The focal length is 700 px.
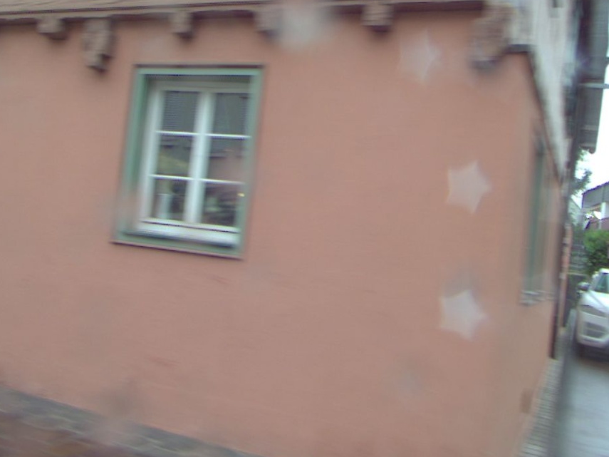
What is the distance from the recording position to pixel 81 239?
213 inches

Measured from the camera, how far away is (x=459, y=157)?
4.41 meters

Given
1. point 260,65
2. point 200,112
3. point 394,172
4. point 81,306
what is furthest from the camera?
point 200,112

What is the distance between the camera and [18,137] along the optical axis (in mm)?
5664

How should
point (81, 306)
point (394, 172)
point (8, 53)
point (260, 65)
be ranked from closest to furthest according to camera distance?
point (394, 172)
point (260, 65)
point (81, 306)
point (8, 53)

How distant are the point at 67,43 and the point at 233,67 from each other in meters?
1.53

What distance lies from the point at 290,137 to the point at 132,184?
4.38ft

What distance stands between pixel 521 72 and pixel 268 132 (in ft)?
5.54

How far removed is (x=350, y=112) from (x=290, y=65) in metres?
0.57

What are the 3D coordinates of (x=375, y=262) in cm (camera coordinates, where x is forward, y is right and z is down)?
(455, 45, 21)

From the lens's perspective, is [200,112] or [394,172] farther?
[200,112]

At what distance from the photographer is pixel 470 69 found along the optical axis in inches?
175

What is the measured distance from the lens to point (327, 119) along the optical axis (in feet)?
15.5

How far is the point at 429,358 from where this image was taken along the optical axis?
434 centimetres

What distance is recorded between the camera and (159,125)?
5422mm

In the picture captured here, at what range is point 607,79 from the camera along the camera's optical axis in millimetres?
4319

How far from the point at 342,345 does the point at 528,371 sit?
2247 mm

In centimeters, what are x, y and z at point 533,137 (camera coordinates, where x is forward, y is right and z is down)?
(512, 165, -63)

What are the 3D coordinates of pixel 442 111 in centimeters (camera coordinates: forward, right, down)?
(444, 87, -70)

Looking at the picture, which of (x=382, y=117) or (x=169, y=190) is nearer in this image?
(x=382, y=117)

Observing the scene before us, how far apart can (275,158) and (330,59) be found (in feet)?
2.43

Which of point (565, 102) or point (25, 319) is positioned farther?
point (565, 102)

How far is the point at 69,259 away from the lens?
5425 mm
